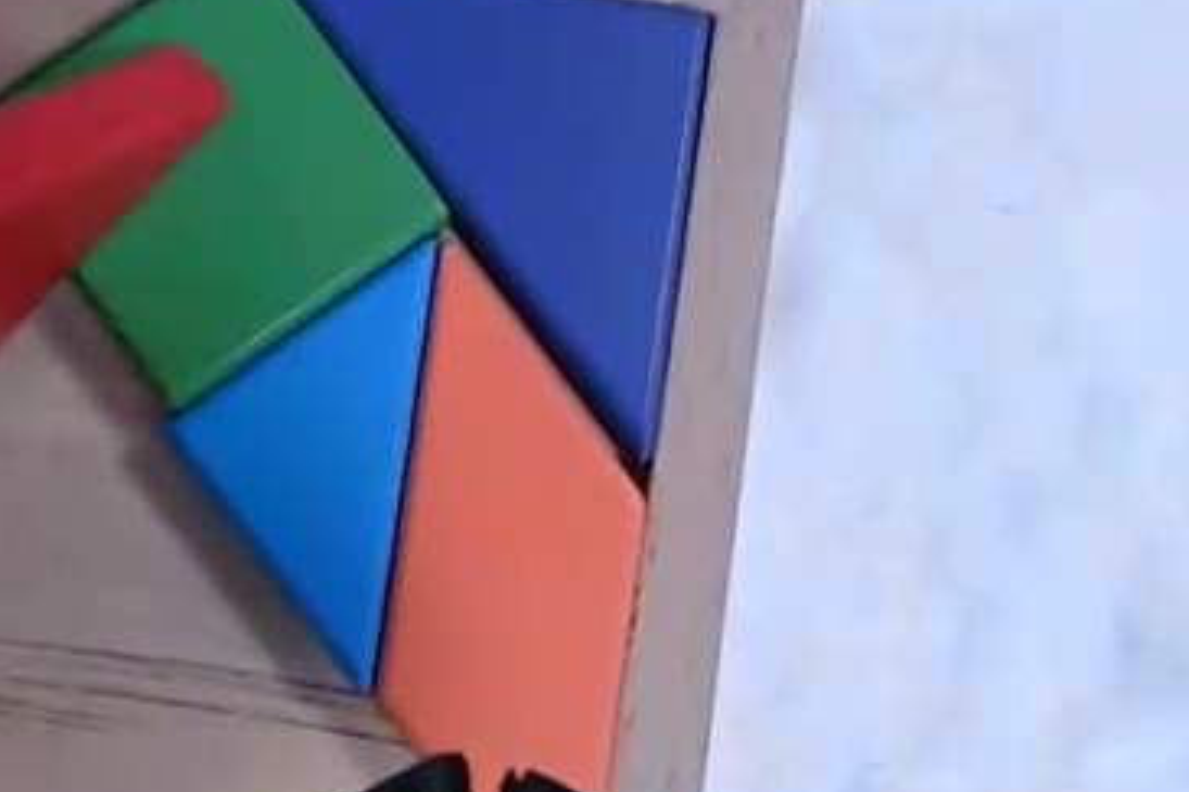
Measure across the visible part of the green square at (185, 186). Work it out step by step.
Real span ≈ 3.2 cm
Opposite edges: (88, 254), (350, 72)
Span in pixels = √((350 − 88)² + (254 − 72)²) = 319 px
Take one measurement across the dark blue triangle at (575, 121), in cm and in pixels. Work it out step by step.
Real span ≈ 3.3 cm
Opposite edges: (452, 208), (708, 29)
Span in pixels = √((708 − 452)² + (208 − 29)²) = 312 px
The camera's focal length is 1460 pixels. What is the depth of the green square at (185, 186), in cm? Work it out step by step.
Depth = focal length × real span / span in pixels = 1460 × 3.2 / 319 = 14.6 cm
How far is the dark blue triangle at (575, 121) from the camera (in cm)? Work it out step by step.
Depth = focal length × real span / span in pixels = 1460 × 3.3 / 312 = 15.4 cm
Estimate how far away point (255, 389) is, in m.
0.15
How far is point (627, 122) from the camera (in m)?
0.15
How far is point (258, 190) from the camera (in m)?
0.15
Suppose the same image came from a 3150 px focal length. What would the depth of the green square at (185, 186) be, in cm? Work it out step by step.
Depth = focal length × real span / span in pixels = 3150 × 3.2 / 319 = 31.6 cm
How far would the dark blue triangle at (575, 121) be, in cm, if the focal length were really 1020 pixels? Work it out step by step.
Depth = focal length × real span / span in pixels = 1020 × 3.3 / 312 = 10.8 cm
